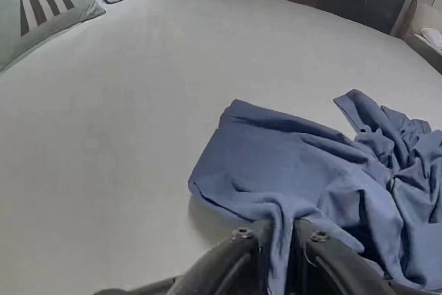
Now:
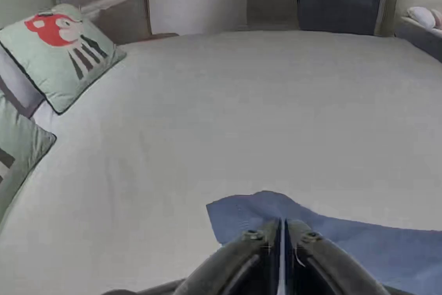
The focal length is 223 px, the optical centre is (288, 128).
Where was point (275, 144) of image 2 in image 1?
[271, 43]
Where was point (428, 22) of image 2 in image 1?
[437, 43]
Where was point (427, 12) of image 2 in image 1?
[439, 34]
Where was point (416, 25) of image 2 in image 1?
[425, 43]
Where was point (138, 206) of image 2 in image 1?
[168, 43]
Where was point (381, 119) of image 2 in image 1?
[353, 58]
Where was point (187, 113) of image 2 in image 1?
[214, 19]
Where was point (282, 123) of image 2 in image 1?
[279, 37]
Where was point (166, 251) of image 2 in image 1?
[179, 60]
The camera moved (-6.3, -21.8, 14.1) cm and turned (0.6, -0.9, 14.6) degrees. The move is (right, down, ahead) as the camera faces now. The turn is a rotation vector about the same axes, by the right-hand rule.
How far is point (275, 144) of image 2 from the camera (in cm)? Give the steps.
In image 1: (271, 43)
Lens distortion: too large to triangulate
Depth by eye: about 38.6 cm
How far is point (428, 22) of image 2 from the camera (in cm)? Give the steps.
In image 1: (437, 43)
Lens distortion: too large to triangulate
Depth by eye: about 206.4 cm
